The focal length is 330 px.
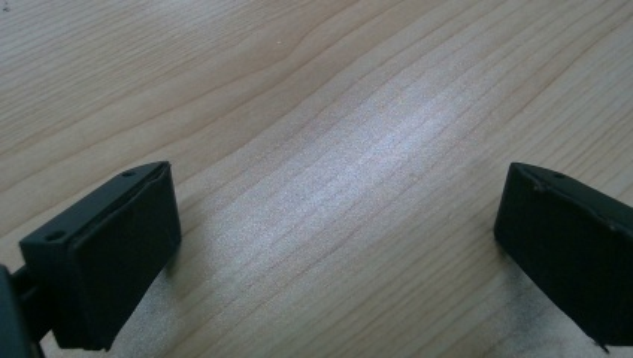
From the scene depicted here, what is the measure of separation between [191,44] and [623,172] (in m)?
0.158

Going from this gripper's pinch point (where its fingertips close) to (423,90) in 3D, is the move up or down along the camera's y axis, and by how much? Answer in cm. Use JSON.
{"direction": "up", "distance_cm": 2.8}

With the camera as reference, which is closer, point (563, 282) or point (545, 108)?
point (563, 282)

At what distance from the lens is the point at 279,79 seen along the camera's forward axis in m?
0.118

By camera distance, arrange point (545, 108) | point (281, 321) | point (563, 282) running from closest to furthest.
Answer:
point (563, 282)
point (281, 321)
point (545, 108)

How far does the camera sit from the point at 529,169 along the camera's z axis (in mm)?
77

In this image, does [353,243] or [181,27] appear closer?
[353,243]

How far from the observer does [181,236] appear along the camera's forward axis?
95mm

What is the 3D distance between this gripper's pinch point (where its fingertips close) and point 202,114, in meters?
0.048

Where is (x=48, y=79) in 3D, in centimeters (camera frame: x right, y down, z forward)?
(-9.7, -3.6, 11.7)

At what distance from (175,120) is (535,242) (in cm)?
11.1

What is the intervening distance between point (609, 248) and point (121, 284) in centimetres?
9.1

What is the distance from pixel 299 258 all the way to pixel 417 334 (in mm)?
38

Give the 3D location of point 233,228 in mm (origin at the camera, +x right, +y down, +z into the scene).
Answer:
(-25, 15, 97)

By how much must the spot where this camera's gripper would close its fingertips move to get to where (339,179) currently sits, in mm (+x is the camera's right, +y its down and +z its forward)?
(3, 5, -4)

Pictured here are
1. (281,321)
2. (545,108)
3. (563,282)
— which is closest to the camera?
(563,282)

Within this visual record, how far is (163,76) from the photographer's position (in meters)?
0.118

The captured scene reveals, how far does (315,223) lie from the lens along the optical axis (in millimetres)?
98

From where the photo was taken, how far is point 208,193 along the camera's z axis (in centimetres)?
10.1

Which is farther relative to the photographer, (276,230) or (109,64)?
(109,64)

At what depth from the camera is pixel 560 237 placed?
2.64 inches

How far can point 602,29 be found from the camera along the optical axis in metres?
0.130

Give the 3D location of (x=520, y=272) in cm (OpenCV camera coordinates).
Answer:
(5.9, 2.7, 9.3)

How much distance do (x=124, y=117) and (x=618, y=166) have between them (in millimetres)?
167

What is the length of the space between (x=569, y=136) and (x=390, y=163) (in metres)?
0.064

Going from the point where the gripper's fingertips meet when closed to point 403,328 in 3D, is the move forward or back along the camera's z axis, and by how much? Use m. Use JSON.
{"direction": "back", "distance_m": 0.021}

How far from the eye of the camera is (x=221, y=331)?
0.086m
